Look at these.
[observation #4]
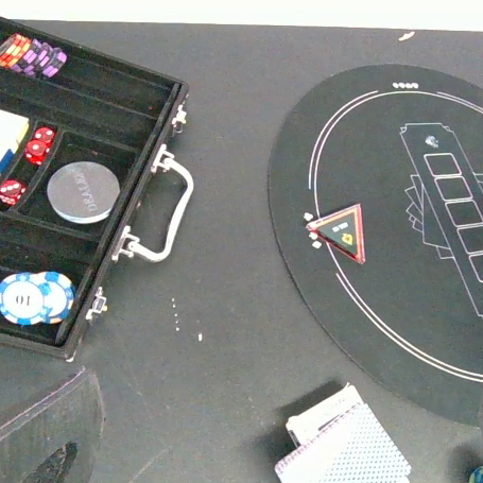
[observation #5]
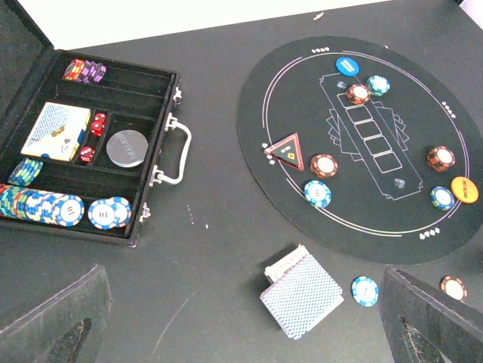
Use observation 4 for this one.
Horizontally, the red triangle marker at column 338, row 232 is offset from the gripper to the right.
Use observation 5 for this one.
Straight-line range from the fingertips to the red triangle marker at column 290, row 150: 417 mm.
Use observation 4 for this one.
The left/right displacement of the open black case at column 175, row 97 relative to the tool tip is 121 mm left.
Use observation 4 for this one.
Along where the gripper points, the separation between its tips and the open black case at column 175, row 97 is 375 mm.
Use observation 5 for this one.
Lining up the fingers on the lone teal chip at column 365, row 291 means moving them 171 mm right and 247 mm down.
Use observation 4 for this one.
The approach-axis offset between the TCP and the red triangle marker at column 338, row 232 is 335 mm.
